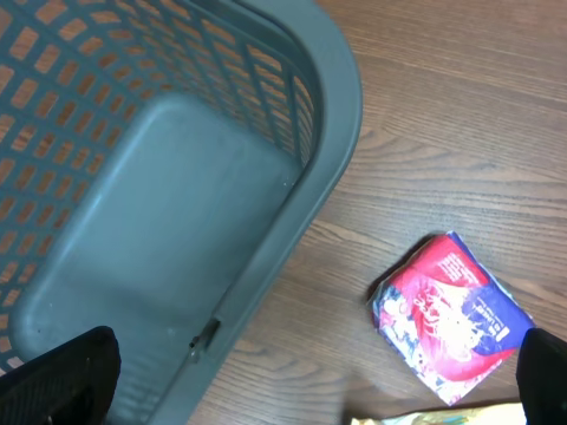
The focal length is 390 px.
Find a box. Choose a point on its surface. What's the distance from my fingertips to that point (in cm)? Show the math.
Where the fingertips would meet: at (308, 349), depth ~ 9.5 cm
Box: at (451, 318), depth ~ 37.7 cm
Ahead = object depth - fingertip depth = 37.7 - 9.5 = 28.2 cm
Right of the fingertips ~ 13.9 cm
Down from the fingertips ~ 6.9 cm
Straight-line distance = sqrt(ahead**2 + right**2 + down**2) = sqrt(28.2**2 + 13.9**2 + 6.9**2) = 32.2 cm
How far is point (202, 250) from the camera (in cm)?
44.6
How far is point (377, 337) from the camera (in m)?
0.442
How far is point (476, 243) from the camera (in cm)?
44.1
